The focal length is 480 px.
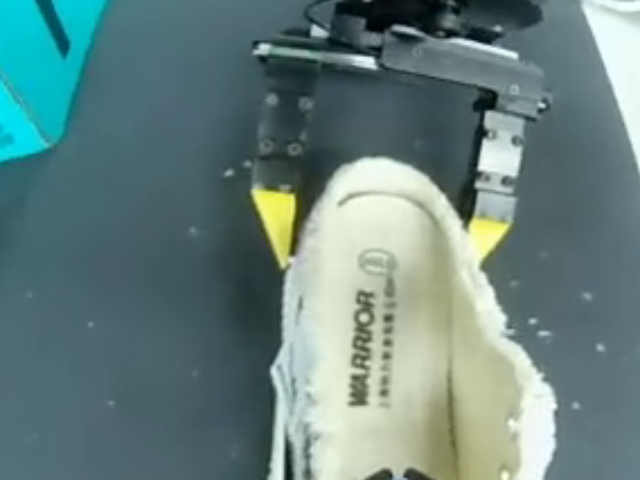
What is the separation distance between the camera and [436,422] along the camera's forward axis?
198 millimetres

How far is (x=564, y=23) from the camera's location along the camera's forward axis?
33.4cm

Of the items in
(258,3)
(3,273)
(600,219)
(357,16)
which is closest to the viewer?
(357,16)

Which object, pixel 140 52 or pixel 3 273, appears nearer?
pixel 3 273

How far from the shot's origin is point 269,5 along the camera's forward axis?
30.9 centimetres

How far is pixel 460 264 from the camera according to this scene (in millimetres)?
192

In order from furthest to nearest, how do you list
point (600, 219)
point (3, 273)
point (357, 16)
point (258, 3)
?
point (258, 3) → point (600, 219) → point (3, 273) → point (357, 16)

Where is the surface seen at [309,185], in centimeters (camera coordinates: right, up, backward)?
(-0.6, 2.9, -25.9)

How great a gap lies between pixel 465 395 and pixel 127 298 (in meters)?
0.172

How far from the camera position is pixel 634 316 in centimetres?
24.6

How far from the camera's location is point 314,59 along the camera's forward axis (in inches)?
7.90

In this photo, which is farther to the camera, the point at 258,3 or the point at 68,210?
the point at 258,3

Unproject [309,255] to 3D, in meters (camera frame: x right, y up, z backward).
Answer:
(-0.004, -0.007, -0.200)

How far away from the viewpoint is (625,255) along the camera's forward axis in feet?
0.852

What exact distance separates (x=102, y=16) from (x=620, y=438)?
44.9 cm

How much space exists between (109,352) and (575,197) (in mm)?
286

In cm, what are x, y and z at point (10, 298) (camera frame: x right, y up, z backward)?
(-17.9, -2.5, -22.9)

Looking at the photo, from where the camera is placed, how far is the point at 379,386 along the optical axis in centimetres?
20.3

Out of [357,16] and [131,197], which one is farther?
[131,197]

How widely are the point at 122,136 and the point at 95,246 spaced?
0.227ft

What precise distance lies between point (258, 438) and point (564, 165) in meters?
0.246

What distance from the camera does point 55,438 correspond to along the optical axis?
205 mm

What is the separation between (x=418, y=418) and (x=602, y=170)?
21.4 cm
